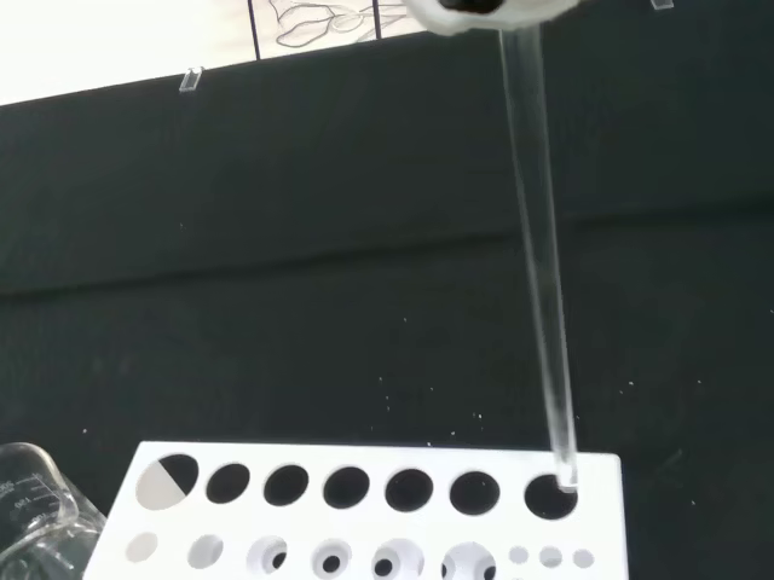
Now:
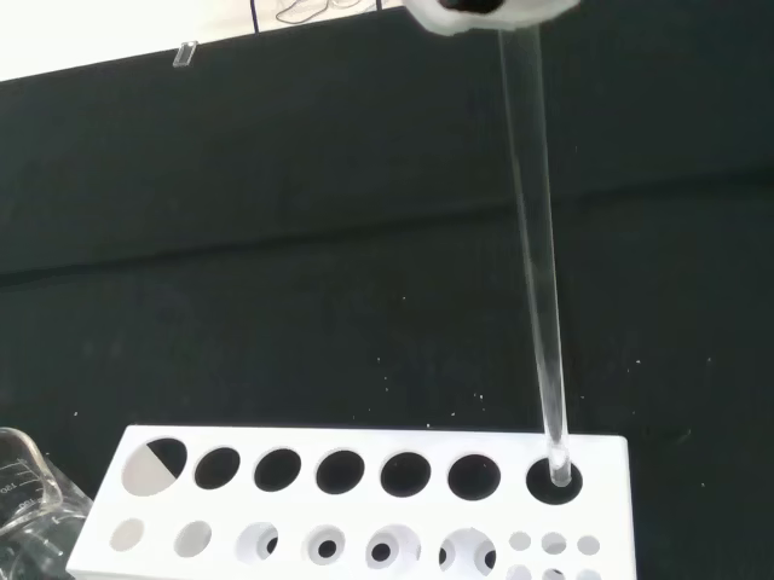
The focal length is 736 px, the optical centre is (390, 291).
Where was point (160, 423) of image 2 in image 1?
[171, 440]
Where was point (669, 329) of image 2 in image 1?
[661, 352]
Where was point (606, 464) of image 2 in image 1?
[600, 480]
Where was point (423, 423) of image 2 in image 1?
[424, 441]
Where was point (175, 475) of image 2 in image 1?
[186, 490]
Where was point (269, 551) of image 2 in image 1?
[275, 566]
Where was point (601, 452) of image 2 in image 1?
[595, 469]
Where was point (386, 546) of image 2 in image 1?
[388, 562]
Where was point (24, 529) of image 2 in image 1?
[38, 543]
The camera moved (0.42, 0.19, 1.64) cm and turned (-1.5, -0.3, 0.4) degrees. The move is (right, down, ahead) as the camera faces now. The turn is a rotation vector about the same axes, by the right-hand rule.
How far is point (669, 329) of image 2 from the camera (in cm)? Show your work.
Match in image 1: (661, 352)
Lens distortion: small
Corrected for the turn = (661, 352) rotated by (1.5, 0.3, -0.4) degrees = (665, 331)
Shift in x = 665 - 669 = -4 px, too small to triangulate
Depth by eye ≈ 44.2 cm
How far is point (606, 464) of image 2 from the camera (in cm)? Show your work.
Match in image 1: (600, 480)
Lens distortion: small
Corrected for the turn = (600, 480) rotated by (1.5, 0.3, -0.4) degrees = (604, 458)
Shift in y = 458 - 464 = -6 px, too small to triangulate
Depth by eye ≈ 29.5 cm
